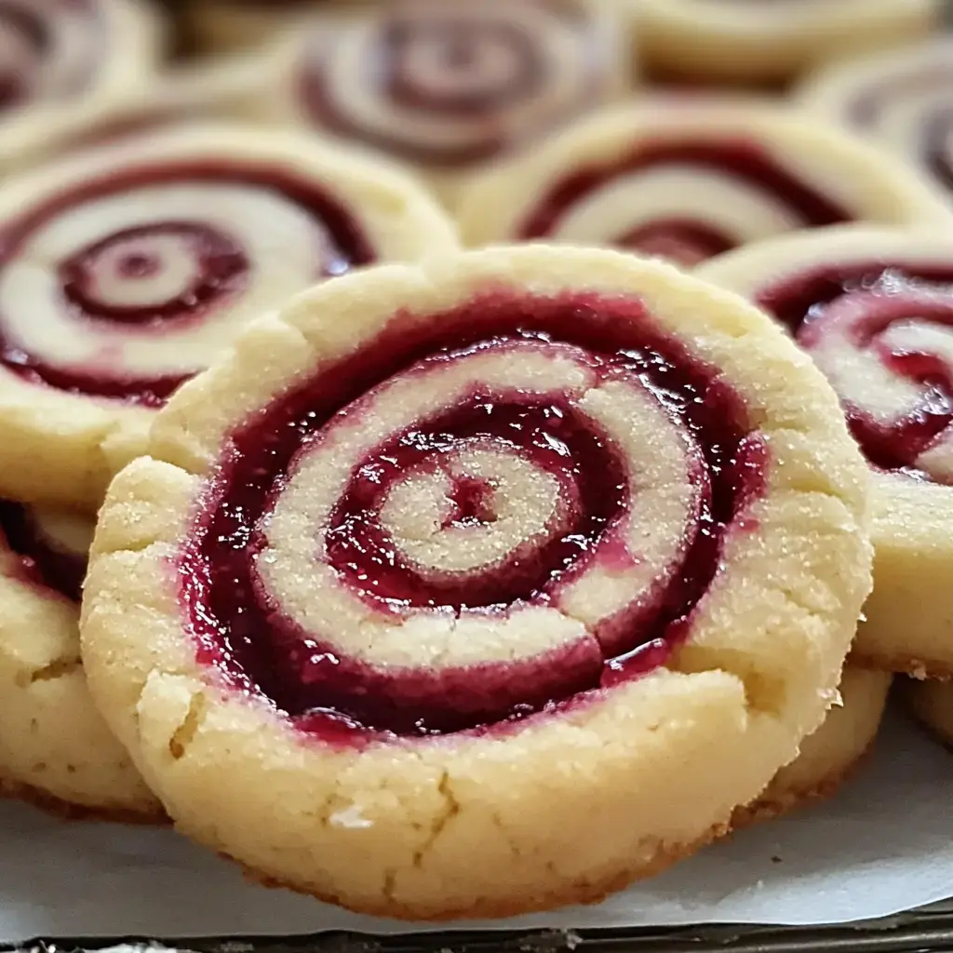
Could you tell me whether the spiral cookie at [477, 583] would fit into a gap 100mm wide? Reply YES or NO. YES
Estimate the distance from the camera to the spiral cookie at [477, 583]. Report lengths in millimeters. Approximately 156mm.
